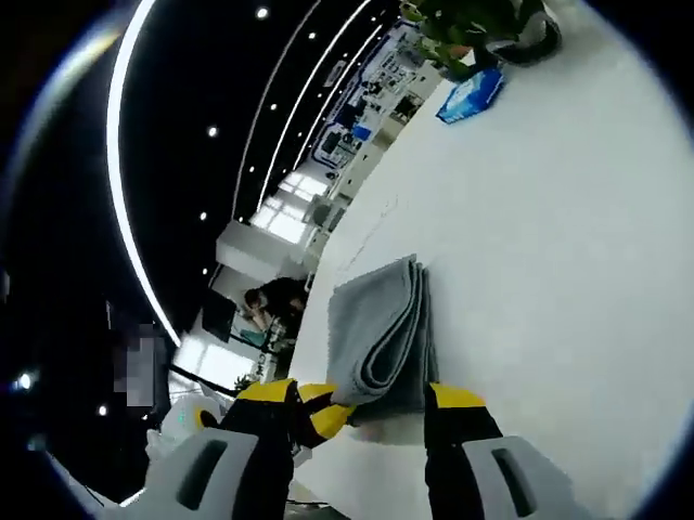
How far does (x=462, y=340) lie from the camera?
7.00 inches

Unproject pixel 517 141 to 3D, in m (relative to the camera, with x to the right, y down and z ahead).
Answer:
(0.193, -0.161, 0.187)

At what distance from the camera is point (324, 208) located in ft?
9.34

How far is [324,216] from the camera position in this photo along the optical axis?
2.89 metres

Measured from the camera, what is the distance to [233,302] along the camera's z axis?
1.76m

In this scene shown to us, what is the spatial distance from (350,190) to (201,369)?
3811 millimetres

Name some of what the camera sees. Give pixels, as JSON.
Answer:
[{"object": "towel", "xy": [381, 325]}, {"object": "plant", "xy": [482, 23]}]

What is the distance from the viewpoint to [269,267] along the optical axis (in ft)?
13.03

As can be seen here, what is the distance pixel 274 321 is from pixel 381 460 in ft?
7.15

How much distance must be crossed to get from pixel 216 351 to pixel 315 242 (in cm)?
266.4

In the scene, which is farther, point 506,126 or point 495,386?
point 506,126

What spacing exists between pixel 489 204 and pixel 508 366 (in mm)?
170

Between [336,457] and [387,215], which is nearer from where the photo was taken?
[336,457]

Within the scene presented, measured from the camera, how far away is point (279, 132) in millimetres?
4166

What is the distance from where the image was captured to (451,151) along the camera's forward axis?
347 mm

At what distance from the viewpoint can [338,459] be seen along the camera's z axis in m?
0.25

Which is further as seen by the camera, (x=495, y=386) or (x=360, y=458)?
(x=360, y=458)

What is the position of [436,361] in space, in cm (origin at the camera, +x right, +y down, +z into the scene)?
(7.5, 8.1, 19.6)
